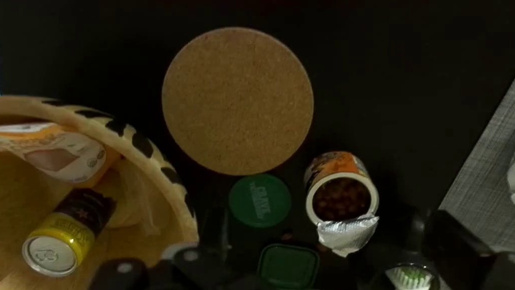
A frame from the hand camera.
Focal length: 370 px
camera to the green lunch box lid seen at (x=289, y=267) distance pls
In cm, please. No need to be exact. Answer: It's 57cm away.
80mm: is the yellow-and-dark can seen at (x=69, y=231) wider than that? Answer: No
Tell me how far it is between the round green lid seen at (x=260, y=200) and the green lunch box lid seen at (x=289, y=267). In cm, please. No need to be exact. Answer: roughly 13cm
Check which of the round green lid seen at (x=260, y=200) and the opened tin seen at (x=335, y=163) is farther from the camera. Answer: The more distant is the round green lid.
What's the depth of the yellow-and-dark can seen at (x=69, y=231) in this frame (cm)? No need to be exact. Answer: 37cm or so.
